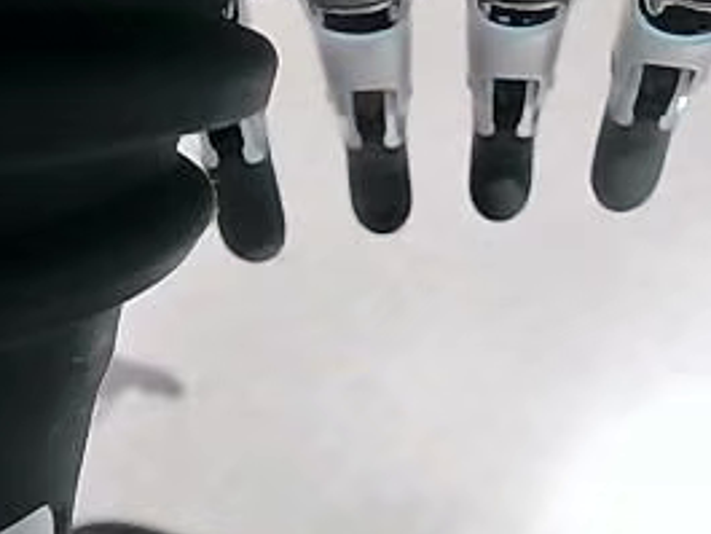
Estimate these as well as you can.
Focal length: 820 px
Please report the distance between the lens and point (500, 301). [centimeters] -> About 50.6 cm.
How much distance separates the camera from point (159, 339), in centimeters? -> About 52.4 cm.
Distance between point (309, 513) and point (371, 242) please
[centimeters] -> About 17.0 cm.
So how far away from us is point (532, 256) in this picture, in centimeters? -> About 50.9 cm.
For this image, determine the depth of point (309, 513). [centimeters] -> About 49.4 cm.
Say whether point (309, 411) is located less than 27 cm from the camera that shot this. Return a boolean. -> False
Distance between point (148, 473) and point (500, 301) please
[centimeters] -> About 23.8 cm.
